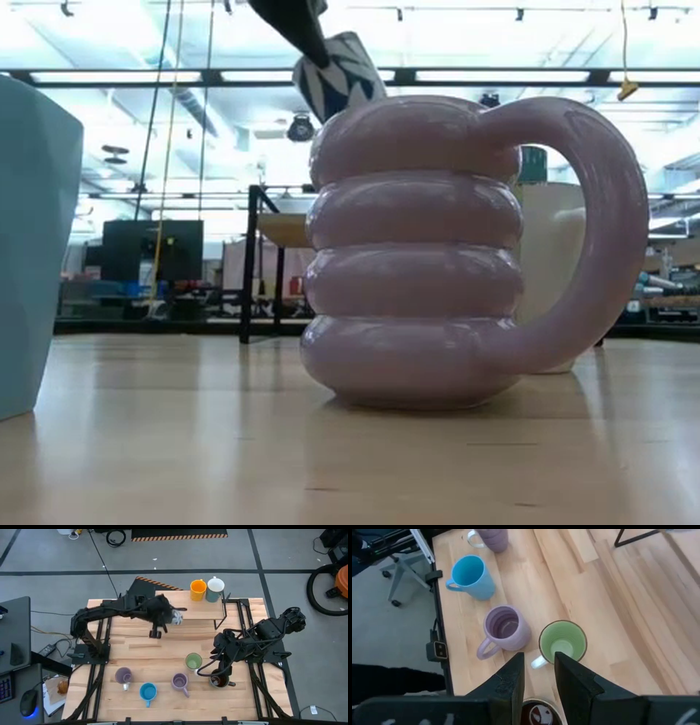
Compare the depth of the point at (641, 576) and the point at (426, 567); which is closer to the camera? Answer: The nearer one is the point at (641, 576).
closer one? the point at (479, 647) / the point at (408, 598) Answer: The point at (479, 647), by the look of it.
Compare the depth of the point at (368, 552) and the green mug near (563, 642). Which is farther? Answer: That's the point at (368, 552).
Estimate the distance from the camera to the point at (639, 569). (in inches) Answer: The camera is 17.4 in from the point at (639, 569).
